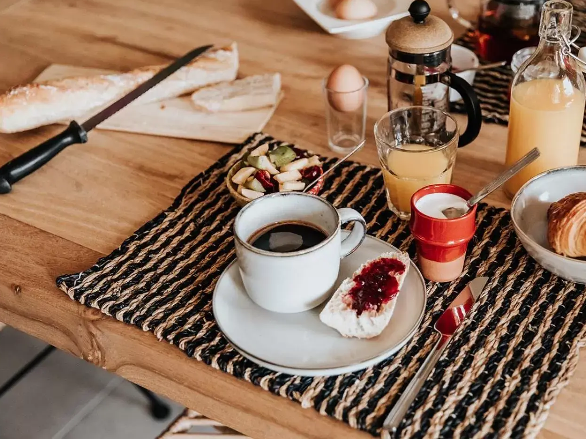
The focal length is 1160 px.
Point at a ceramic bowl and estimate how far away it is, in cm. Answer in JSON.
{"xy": [559, 189], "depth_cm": 120.4}
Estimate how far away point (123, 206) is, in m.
1.297
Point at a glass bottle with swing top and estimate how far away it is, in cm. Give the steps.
Position in the image: (548, 100)
Edge pixels: (512, 195), (565, 1)
Apparent size = sqrt((565 - 512)^2 + (195 - 1)^2) = 201 px
Real size ≈ 21.5 cm
Distance = focal length * real size / apparent size = 1160 * 21.5 / 201 = 124.1 cm
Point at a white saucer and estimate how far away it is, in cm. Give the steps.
Position in the image: (307, 329)
Edge pixels: (222, 332), (421, 317)
Apparent size = sqrt((421 - 222)^2 + (332 - 317)^2) = 200 px
Real size ≈ 18.7 cm
Distance = focal length * real size / apparent size = 1160 * 18.7 / 200 = 108.5 cm
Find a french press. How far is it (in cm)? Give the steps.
Position in the image: (427, 68)
Edge pixels: (400, 19), (468, 143)
Apparent size = sqrt((468 - 400)^2 + (143 - 19)^2) = 141 px
Real size ≈ 15.5 cm
Distance = focal length * real size / apparent size = 1160 * 15.5 / 141 = 127.5 cm
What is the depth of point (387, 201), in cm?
126.9
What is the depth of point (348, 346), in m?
1.071
